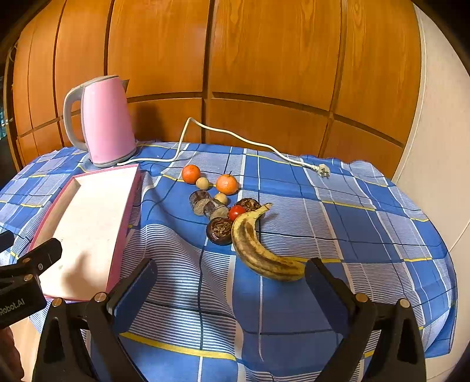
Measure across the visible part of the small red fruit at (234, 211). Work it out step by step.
True size ≈ 2.6 cm
Edge pixels: (228, 217), (242, 206)
Size in the image = sqrt((242 - 228)^2 + (217 - 206)^2) = 18 px
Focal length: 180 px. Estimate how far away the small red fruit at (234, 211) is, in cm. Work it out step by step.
Distance from the camera = focal length * true size / size in the image = 180 * 2.6 / 18 = 26.0 cm
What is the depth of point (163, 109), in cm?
48.1
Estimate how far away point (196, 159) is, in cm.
44.0
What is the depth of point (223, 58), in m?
0.38
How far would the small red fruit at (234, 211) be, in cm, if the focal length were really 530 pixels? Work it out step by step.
Distance from the camera = focal length * true size / size in the image = 530 * 2.6 / 18 = 76.6 cm
